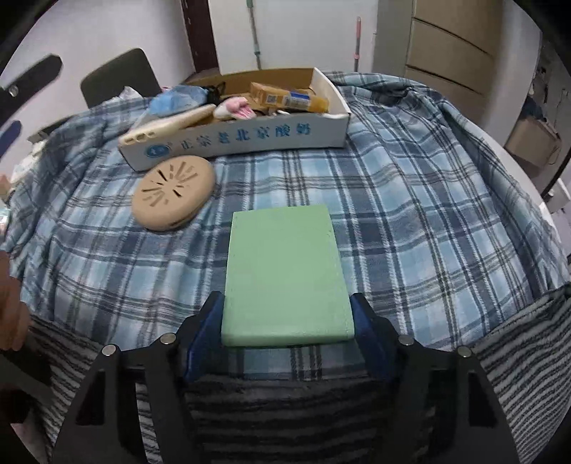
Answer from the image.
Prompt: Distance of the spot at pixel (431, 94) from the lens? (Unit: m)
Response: about 0.212 m

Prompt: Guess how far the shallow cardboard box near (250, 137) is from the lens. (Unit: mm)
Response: about 187 mm

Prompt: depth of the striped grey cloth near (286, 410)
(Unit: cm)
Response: about 9.1 cm

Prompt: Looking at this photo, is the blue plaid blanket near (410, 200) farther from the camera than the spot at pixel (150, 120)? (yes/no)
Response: no

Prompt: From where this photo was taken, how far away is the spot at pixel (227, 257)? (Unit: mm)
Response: about 144 mm

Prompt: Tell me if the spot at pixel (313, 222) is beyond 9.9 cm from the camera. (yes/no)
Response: yes

